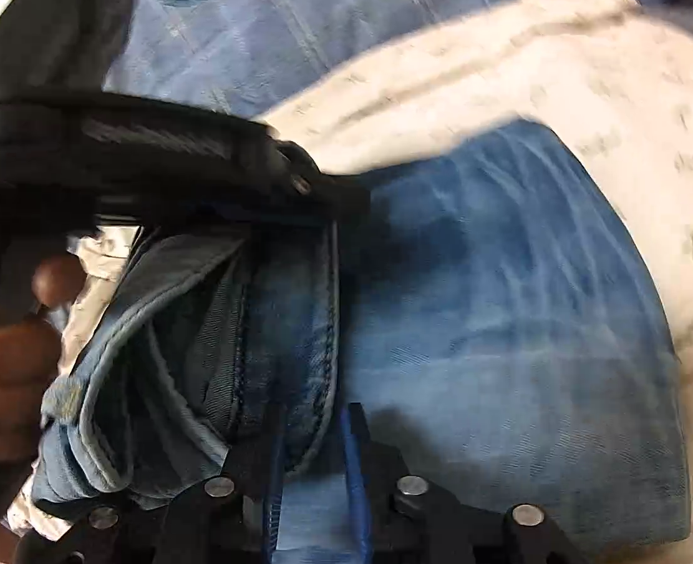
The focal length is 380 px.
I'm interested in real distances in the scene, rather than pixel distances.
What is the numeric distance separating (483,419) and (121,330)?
0.119 m

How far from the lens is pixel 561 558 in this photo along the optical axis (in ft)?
0.174

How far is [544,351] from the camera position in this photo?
0.123 meters

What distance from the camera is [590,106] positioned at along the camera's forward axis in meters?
0.191

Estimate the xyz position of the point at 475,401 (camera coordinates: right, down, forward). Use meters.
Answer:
(0.045, 0.040, 0.124)

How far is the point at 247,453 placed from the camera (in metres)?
0.091

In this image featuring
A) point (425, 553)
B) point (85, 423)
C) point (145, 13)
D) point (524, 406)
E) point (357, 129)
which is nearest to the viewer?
point (425, 553)

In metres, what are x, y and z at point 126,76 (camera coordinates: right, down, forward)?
(-0.341, -0.341, 0.485)

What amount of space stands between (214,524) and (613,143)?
241 millimetres

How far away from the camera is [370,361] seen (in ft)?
0.502

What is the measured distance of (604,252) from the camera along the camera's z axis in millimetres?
129

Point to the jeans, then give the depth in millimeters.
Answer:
(518, 321), 134 millimeters

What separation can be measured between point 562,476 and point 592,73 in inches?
10.30

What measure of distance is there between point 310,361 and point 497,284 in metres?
0.080

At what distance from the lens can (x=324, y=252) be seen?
163mm

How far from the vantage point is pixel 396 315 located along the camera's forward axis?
161 mm

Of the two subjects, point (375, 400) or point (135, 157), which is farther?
point (375, 400)

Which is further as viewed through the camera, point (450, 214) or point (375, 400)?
point (450, 214)
